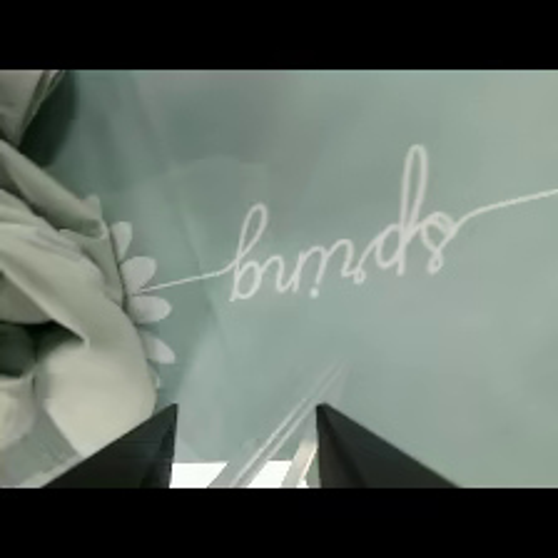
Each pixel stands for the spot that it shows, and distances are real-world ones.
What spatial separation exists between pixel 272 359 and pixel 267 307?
0.084 ft

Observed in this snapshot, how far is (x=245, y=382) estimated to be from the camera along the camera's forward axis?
0.892 ft

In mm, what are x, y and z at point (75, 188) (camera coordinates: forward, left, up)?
(277, 81, 59)

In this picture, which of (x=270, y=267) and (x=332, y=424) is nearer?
(x=332, y=424)

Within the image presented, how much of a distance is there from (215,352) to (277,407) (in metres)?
0.039

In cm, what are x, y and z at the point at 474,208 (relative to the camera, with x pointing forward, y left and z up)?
(20.0, -8.1, 3.6)

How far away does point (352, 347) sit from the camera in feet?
0.792

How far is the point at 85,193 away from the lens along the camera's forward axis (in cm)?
27.5

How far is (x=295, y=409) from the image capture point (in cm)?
26.5

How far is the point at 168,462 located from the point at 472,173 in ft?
0.459

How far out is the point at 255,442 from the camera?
11.08 inches

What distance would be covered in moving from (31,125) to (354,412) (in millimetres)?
205

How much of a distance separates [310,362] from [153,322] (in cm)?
8.2

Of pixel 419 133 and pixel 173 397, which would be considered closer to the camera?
pixel 419 133

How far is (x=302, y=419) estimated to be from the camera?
26.5 cm

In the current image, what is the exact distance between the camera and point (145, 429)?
0.546 feet

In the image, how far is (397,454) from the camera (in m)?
0.151

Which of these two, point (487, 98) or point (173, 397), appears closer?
point (487, 98)

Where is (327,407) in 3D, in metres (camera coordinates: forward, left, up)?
(0.193, -0.029, -0.033)

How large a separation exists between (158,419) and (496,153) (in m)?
0.141

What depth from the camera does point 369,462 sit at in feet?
0.479
